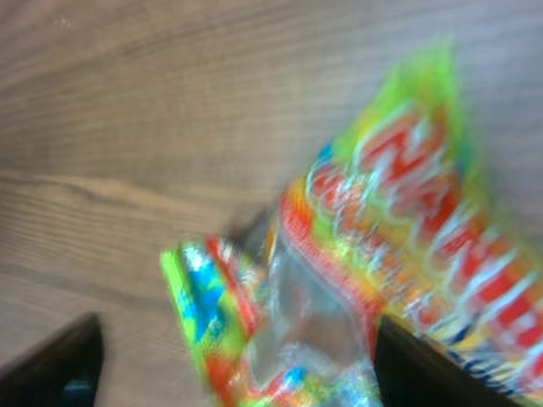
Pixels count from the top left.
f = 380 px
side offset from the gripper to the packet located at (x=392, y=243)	Right: 5.2 cm
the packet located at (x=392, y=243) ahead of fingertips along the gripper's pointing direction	3.7 cm
